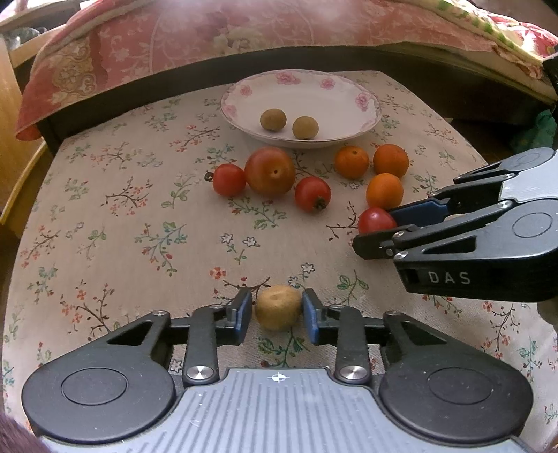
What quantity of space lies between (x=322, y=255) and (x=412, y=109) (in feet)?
0.968

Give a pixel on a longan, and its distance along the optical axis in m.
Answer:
(278, 307), 0.142 m

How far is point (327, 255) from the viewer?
19.1 cm

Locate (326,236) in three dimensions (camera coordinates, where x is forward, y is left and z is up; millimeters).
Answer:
(202, -38, -1)

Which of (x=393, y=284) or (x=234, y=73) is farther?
(x=234, y=73)

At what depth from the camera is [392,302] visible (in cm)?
16.9

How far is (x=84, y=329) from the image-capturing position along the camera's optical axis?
14.8cm

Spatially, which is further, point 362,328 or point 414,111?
point 414,111

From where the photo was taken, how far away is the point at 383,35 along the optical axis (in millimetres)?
329

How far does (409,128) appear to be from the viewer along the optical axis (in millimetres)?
290

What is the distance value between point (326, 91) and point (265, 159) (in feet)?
0.641

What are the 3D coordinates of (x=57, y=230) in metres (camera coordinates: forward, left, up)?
(0.199, 0.229, 0.005)

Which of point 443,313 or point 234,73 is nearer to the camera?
point 443,313

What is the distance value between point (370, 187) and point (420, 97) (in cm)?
43.7

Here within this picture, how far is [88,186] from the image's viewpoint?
0.236 metres

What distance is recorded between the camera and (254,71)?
0.347 metres

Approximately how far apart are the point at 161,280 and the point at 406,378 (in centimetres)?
17.2

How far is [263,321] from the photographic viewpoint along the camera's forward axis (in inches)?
5.76
